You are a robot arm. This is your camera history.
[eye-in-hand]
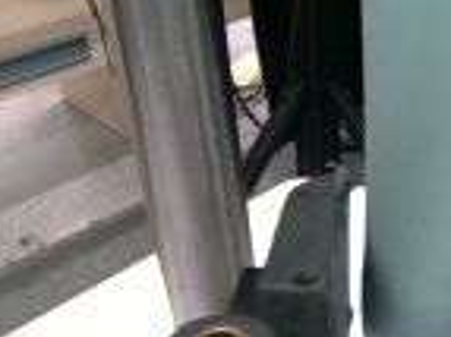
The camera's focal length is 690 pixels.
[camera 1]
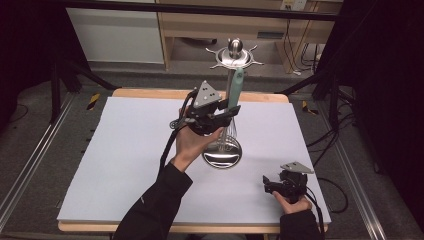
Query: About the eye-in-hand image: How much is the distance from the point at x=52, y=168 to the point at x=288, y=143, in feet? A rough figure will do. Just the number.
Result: 2
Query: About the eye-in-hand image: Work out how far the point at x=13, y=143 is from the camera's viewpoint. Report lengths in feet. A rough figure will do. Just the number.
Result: 6
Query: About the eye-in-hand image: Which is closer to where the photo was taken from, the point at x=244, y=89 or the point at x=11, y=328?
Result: point at x=11, y=328
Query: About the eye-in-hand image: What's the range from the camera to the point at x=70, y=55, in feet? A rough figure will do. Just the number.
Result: 5
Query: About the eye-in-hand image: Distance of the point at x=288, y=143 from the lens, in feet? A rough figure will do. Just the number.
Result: 6
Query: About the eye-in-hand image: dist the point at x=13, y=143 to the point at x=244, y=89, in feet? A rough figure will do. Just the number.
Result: 2
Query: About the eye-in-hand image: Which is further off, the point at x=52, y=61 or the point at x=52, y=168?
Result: point at x=52, y=168
